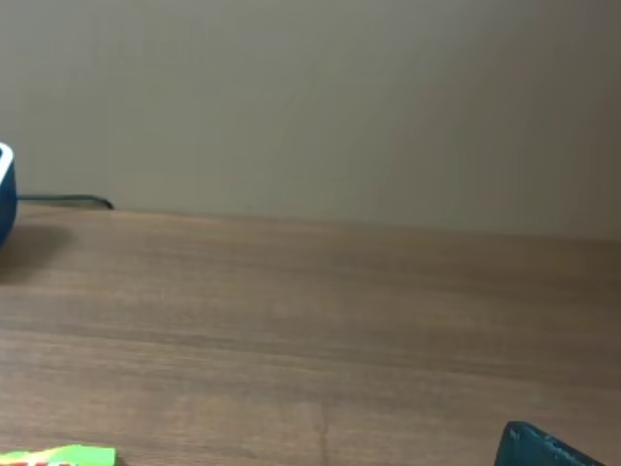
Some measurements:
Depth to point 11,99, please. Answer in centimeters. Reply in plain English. From the lens, point 11,99 is about 56.0 centimeters away.
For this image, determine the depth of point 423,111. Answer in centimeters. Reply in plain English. From the lens, point 423,111 is about 62.3 centimeters away.
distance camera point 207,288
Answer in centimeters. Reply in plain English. The distance between the lens and point 207,288 is 49.5 centimeters.
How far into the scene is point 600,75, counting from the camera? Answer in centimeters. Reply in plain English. The estimated depth of point 600,75 from the camera is 63.0 centimeters.
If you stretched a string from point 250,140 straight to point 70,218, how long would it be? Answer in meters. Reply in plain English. Between point 250,140 and point 70,218, the distance is 0.209 meters.
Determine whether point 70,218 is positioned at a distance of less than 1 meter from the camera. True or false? true
